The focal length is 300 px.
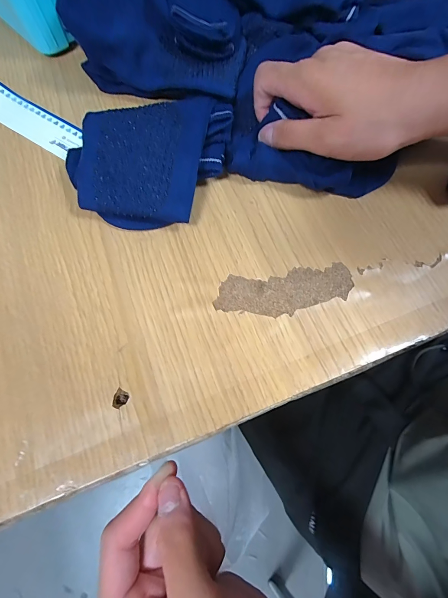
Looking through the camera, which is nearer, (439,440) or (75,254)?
(75,254)

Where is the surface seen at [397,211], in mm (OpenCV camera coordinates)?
(141, -71, 240)

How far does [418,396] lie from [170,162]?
38.1 centimetres

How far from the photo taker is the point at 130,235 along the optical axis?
0.740ft

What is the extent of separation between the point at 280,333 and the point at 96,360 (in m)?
0.123

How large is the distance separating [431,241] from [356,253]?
2.42 inches

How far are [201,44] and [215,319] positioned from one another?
0.245 metres

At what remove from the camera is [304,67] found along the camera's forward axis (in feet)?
0.662

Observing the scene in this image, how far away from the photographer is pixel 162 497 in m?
0.161

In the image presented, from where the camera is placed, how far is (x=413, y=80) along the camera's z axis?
18.6 cm

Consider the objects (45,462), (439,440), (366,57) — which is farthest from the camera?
(439,440)

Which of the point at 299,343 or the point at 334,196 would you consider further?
the point at 334,196

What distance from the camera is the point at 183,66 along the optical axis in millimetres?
269

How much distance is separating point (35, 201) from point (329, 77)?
0.769 feet

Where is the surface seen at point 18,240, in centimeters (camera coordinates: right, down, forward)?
(-15.5, -4.4, 22.3)

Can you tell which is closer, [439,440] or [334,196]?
[334,196]

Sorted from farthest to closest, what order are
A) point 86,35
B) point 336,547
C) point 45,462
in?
1. point 336,547
2. point 86,35
3. point 45,462

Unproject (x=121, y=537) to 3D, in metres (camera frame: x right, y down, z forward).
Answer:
(-0.053, 0.124, 0.154)

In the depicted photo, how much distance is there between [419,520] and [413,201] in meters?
0.304

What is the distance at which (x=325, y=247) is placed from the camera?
0.226 metres

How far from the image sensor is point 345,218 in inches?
9.35

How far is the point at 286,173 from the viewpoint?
0.772 ft

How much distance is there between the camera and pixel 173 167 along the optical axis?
213 mm
